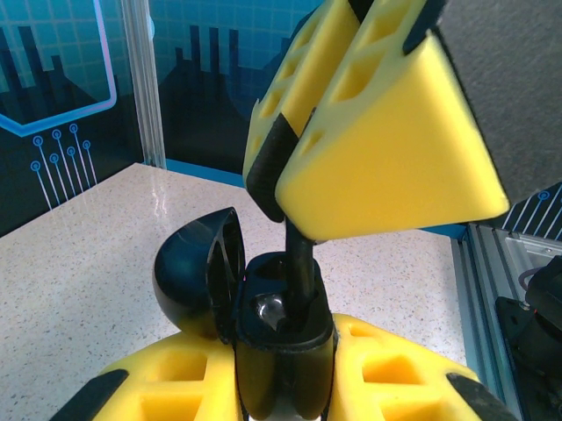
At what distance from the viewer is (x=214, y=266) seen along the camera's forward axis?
0.073 meters

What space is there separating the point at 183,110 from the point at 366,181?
788mm

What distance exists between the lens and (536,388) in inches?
14.77

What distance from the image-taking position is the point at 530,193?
0.062 meters

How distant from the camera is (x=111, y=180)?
28.75 inches

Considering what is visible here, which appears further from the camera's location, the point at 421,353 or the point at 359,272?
the point at 359,272

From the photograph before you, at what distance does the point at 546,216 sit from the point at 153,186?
0.767m

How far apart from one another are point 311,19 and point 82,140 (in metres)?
0.688

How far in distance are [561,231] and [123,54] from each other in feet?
3.035

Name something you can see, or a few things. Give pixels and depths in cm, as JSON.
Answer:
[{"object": "black earbud", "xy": [304, 263], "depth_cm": 7.6}, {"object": "black charging case", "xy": [281, 352], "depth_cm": 6.4}, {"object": "lid", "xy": [198, 281], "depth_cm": 6.9}]

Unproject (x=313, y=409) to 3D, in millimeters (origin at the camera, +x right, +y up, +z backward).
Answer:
(7, -41, -70)

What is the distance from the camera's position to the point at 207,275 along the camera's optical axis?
69 mm

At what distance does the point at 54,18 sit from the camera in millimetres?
554

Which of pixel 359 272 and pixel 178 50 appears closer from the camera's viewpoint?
pixel 359 272

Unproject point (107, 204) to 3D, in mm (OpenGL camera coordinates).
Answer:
(-331, 10, -649)

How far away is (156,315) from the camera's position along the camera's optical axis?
438 mm

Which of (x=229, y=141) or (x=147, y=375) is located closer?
(x=147, y=375)

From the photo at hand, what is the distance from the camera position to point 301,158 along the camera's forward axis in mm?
66
